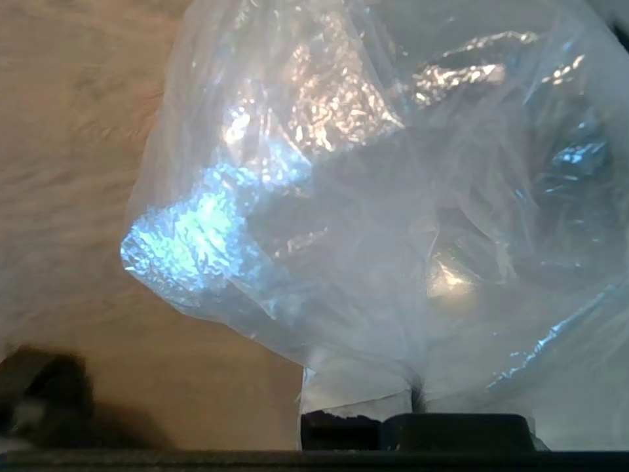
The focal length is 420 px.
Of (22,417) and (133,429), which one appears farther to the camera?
(133,429)

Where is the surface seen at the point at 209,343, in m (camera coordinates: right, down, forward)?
(-0.166, 0.172, 0.695)

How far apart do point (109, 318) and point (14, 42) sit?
0.445m

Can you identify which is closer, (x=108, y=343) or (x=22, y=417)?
(x=22, y=417)

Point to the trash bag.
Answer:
(418, 217)

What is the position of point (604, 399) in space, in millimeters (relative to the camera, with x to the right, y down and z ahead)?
(504, 285, 681)

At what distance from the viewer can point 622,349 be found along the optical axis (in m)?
0.679

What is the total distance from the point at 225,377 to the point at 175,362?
83 millimetres

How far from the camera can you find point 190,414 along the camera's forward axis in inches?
28.01

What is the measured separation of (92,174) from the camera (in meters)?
0.686

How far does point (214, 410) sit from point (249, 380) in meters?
0.078

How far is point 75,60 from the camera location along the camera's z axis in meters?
0.679

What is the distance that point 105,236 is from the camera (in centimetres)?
69.0

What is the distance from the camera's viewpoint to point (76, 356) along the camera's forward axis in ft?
2.325

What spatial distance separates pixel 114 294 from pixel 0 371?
16.7 centimetres

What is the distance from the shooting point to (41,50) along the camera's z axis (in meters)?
0.681

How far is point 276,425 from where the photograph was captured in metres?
0.706

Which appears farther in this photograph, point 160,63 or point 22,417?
point 160,63
